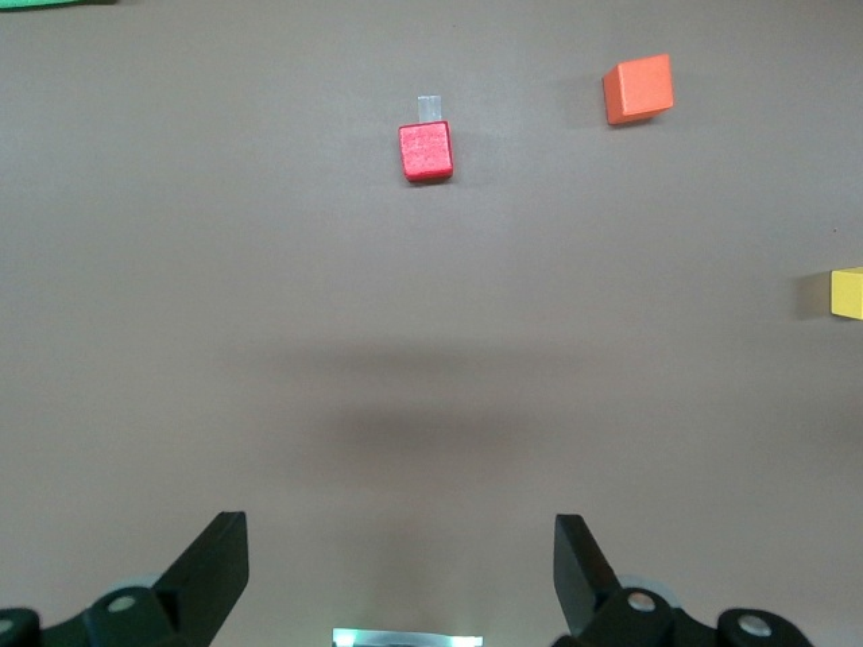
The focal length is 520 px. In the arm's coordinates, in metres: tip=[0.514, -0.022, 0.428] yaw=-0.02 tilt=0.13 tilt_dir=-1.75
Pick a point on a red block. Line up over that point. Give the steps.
Red block: at (424, 142)
Spot straight below the gripper: (434, 299)
Gap right in the image ≈ -0.006 m
Gap up in the image ≈ 0.168 m
Image right, in the arm's axes = (cos(yaw), sin(yaw)) = (cos(-0.02), sin(-0.02)) = (1.000, -0.020)
Image up, in the arm's axes = (-sin(yaw), cos(yaw)) = (0.020, 1.000)
Move = gap right × image right + gap up × image up = -0.006 × (1.000, -0.020) + 0.168 × (0.020, 1.000) = (-0.003, 0.168) m
New position = tip + move = (0.514, -0.022) + (-0.003, 0.168) = (0.511, 0.146) m
Length of the move = √((-0.003)² + 0.168²) = 0.168 m
Lined up before the move (within 0.02 m)? 0.168 ≥ 0.02, so no
